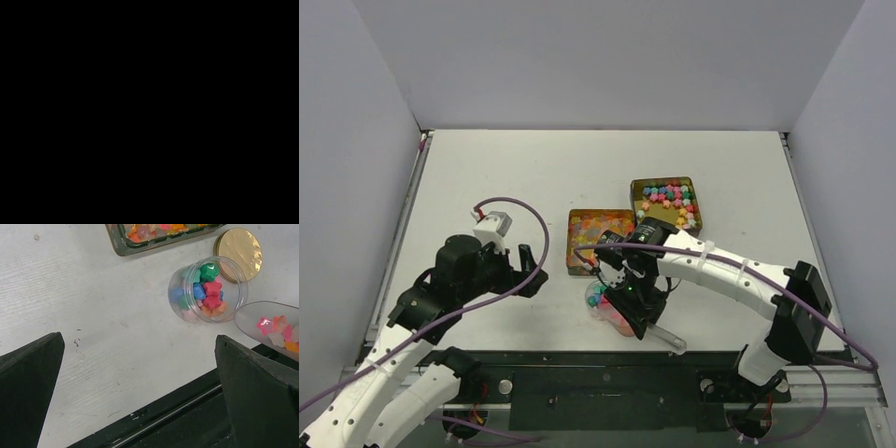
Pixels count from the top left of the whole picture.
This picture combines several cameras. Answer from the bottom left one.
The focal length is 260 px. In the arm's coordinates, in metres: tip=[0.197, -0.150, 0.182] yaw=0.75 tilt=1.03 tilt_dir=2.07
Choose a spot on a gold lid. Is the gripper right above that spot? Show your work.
Gold lid: at (237, 253)
Spot straight below the gripper: (88, 335)
Offset right in the picture: about 0.213 m
Offset up in the picture: about 0.124 m
Picture right, in the arm's axes = (cos(yaw), sin(yaw)) = (cos(0.75), sin(0.75)) = (0.732, 0.682)
Picture up, in the arm's axes = (-sin(yaw), cos(yaw)) = (-0.682, 0.732)
Move = offset right * picture right + offset up * picture up = 0.213 * (0.732, 0.682) + 0.124 * (-0.682, 0.732) = (0.071, 0.236) m
New position = tip + move = (0.197, -0.150) + (0.071, 0.236) = (0.268, 0.086) m
Length of the move = sqrt(0.071^2 + 0.236^2) = 0.246 m
Lined up (within 0.02 m)? 0.246 >= 0.02, so no
